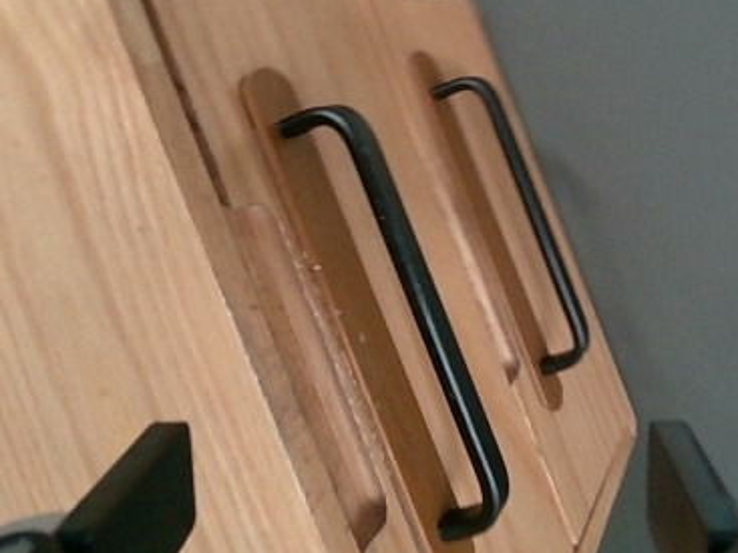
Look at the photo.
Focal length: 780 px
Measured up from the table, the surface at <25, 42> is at 34.5 centimeters.
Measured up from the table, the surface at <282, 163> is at 29.9 centimeters.
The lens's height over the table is 52.4 centimeters.
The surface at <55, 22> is 34.5 centimeters above the table.
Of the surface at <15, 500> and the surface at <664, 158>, the surface at <15, 500> is higher.
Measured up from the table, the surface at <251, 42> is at 28.0 centimeters.
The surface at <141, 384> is 35.4 centimeters above the table.
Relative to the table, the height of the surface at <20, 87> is 34.6 centimeters.
